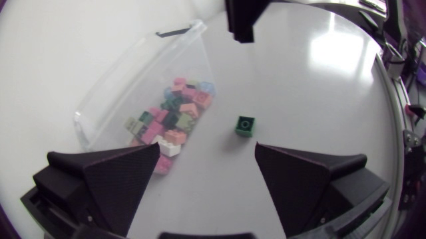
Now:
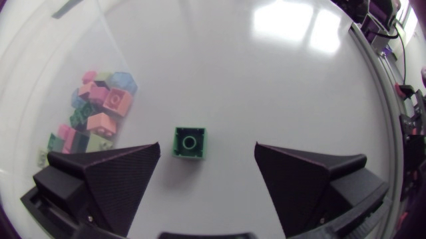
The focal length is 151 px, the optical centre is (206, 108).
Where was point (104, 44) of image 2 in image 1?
[202, 64]
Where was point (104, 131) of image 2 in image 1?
[192, 114]
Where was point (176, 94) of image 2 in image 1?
[240, 100]
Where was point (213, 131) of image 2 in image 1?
[259, 122]
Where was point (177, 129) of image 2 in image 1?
[239, 116]
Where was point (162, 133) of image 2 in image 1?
[230, 117]
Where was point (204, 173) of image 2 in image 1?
[250, 144]
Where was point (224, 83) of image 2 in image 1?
[269, 96]
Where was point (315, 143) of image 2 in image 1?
[322, 137]
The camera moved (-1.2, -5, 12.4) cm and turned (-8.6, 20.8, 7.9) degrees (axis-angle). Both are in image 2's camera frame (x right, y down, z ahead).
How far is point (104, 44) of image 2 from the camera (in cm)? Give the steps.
Same point in image 1: (202, 64)
Lens distortion: too large to triangulate
Estimated depth ≈ 12.0 cm
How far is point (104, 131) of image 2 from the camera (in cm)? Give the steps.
Same point in image 1: (192, 114)
Lens distortion: too large to triangulate
Estimated depth ≈ 15.1 cm
